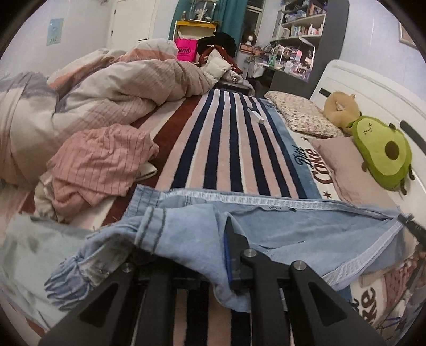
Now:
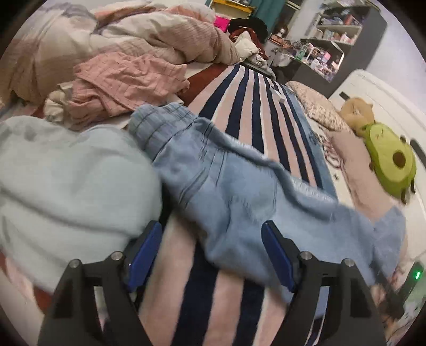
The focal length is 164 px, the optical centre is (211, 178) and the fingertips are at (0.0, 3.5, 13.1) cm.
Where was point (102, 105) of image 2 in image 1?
[83, 199]
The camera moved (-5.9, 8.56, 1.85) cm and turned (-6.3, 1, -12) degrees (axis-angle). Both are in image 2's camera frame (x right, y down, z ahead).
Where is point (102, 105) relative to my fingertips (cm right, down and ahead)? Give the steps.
Match in image 1: (83, 199)
Lens distortion: too large to triangulate
Depth by eye ≈ 21.3 cm
Right of the camera ≈ -18.6 cm
Down from the camera ≈ -12.5 cm
From the fingertips = (right, down, depth) - fingertips = (-18.6, -12.5, 21.3) - (0.0, 3.5, 13.1) = (-18.6, -16.0, 8.2) cm
Would closing now pinch that exact spot? no
